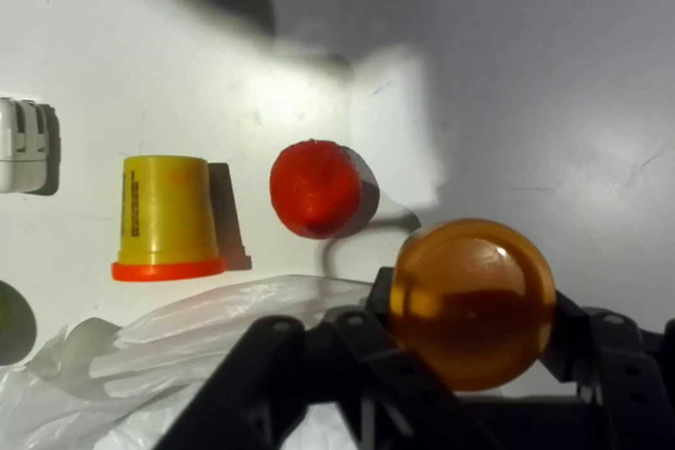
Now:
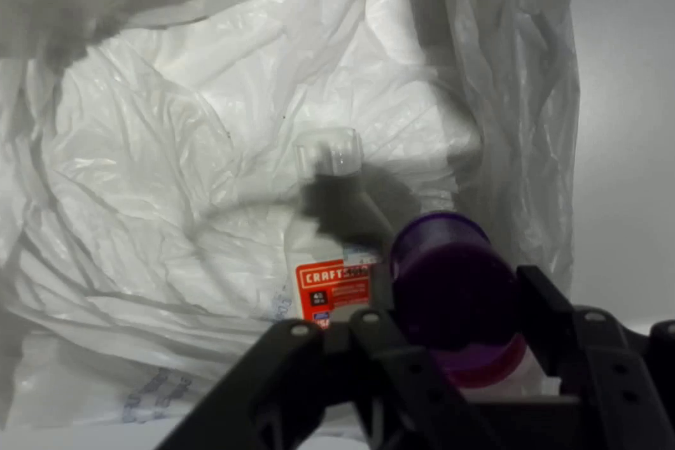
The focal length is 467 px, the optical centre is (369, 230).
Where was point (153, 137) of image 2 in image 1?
out of view
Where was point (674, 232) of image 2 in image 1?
out of view
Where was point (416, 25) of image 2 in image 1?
hidden
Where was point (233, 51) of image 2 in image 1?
hidden
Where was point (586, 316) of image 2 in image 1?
on the gripper
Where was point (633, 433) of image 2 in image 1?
on the gripper
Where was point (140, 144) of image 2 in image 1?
out of view
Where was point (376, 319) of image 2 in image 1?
on the gripper
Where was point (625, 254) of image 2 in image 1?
out of view
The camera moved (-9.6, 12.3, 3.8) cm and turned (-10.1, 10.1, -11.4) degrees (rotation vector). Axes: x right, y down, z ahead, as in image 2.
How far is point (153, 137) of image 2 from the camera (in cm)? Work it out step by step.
Match in image 1: out of view, so can't triangulate
Depth ~ 23.3 cm
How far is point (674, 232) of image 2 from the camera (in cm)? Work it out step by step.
Match in image 1: out of view, so can't triangulate
Depth ~ 27.6 cm
